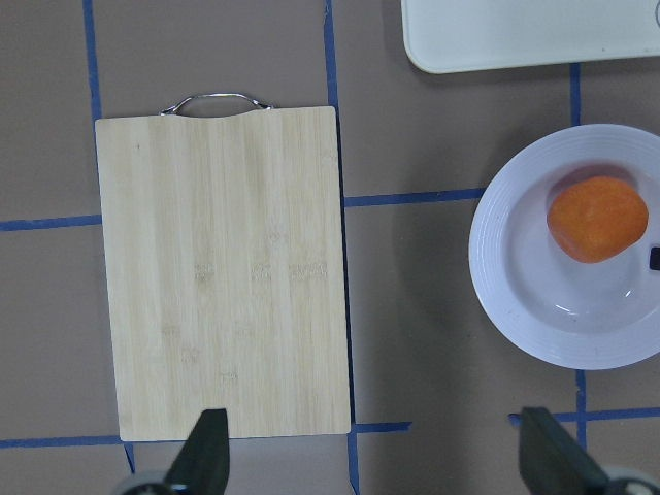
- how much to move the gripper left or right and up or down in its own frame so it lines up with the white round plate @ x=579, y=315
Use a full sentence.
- It's 234 mm right and 45 mm down in the gripper's frame.
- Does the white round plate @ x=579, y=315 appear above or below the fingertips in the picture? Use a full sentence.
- In the picture, the white round plate @ x=579, y=315 is above the fingertips.
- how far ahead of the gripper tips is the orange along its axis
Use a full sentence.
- Projected onto the approach axis, the distance from the fingertips to the orange comes to 277 mm.
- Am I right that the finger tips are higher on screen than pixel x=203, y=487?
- Yes.
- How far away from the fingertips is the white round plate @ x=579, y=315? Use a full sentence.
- Measured at the fingertips, my distance to the white round plate is 400 mm.
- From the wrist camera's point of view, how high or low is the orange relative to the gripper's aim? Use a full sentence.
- The up/down move of the end effector in its own frame that lines it up with the orange is 57 mm up.
